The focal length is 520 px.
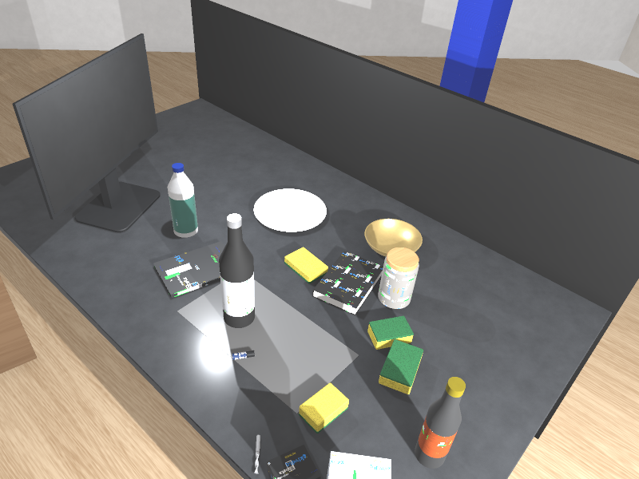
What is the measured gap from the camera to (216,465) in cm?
161.0

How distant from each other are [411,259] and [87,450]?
46.53 inches

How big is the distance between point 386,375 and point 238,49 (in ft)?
4.339

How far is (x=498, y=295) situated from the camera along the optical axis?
1382mm

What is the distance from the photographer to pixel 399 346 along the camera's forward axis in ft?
3.889

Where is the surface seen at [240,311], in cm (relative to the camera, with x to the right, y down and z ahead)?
(-18.2, 16.7, 120.6)

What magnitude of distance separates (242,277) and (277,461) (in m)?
0.383

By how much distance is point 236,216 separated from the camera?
1082 millimetres

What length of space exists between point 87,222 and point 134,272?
26.2cm

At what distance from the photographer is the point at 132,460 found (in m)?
1.607

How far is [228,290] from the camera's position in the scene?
116.3 cm

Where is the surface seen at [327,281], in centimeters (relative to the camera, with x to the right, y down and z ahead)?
(2.0, 10.8, 134.9)

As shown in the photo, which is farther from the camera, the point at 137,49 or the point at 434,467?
the point at 137,49

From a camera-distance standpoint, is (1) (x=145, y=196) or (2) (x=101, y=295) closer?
(2) (x=101, y=295)

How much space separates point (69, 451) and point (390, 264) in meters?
1.180

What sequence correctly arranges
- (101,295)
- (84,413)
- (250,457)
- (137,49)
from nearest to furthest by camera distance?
1. (250,457)
2. (101,295)
3. (137,49)
4. (84,413)

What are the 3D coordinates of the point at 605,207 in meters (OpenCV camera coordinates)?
(0.685, -0.078, 1.251)

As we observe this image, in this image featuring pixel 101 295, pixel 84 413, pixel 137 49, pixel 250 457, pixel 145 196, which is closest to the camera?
pixel 250 457

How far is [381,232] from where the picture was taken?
60.57 inches

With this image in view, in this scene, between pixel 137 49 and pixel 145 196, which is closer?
pixel 137 49

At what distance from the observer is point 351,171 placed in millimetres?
1777

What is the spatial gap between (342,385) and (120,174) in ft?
3.460

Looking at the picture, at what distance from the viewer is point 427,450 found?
0.973 meters
